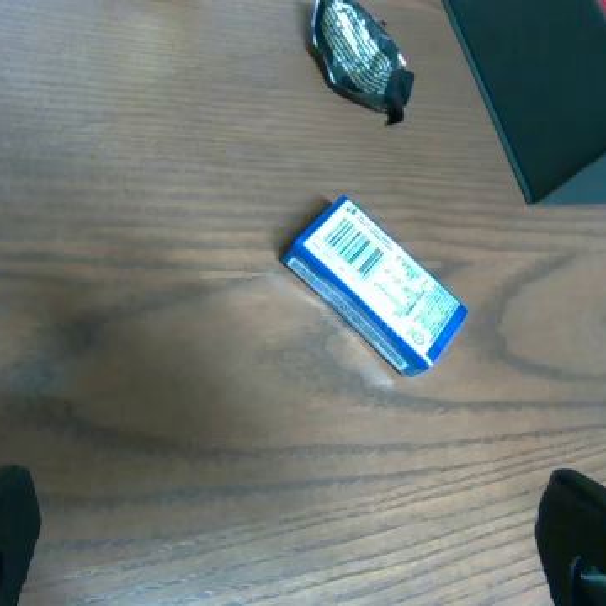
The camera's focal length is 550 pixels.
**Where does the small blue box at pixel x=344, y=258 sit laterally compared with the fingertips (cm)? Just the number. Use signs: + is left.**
-2.6

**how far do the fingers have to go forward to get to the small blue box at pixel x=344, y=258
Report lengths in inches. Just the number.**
5.6

